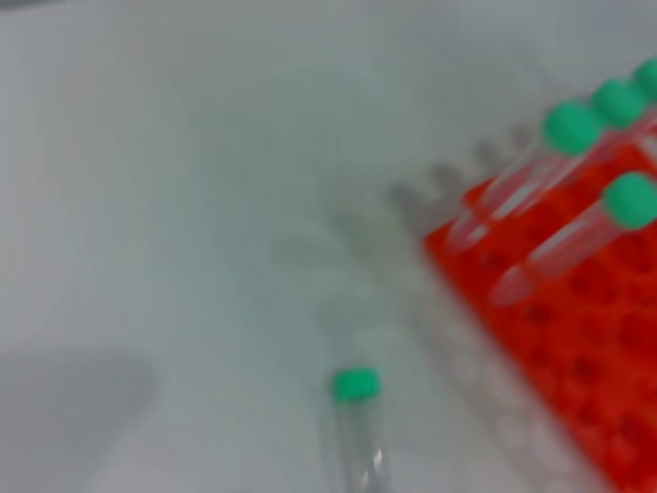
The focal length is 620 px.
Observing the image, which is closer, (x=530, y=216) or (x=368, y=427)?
(x=368, y=427)

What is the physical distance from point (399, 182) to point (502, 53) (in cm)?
16.0

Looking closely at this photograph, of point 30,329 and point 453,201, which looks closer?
point 30,329

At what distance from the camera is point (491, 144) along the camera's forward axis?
1.347 feet

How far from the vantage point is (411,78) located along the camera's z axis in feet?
1.365

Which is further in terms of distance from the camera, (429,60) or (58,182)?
(429,60)

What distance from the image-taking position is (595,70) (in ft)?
1.599

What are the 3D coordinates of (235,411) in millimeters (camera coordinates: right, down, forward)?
(-38, 72, 278)

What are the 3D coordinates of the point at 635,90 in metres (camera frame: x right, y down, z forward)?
(0.142, -0.072, 0.285)

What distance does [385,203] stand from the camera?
0.360m

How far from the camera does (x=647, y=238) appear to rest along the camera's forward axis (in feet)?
1.131

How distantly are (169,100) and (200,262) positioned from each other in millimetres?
100

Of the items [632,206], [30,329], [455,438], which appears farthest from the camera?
[455,438]

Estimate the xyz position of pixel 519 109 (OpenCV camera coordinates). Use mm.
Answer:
(137, -97, 436)

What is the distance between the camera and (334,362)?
303mm

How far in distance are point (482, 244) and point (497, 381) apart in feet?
0.235

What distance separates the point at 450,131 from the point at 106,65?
21.0 centimetres

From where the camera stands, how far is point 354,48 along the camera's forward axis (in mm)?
412

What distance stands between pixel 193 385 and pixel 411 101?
23.3 cm

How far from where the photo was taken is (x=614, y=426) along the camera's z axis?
0.981 ft

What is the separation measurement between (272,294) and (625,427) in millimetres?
180

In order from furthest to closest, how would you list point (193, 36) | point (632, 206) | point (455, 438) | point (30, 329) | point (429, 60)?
point (429, 60)
point (193, 36)
point (455, 438)
point (30, 329)
point (632, 206)

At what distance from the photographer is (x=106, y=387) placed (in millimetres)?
265
